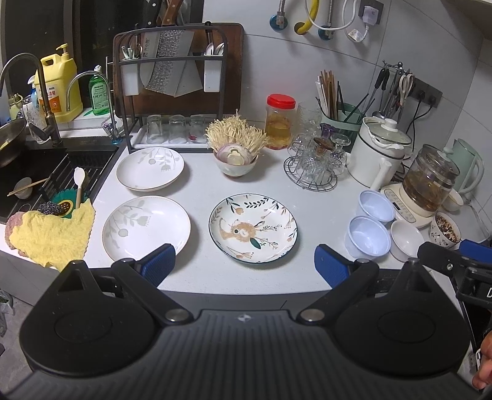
how far is the red-lidded jar from the camera along each axis (x right, y down, z forward)? give three numbers in centimeters. -> (11.0, -27.0, 67.7)
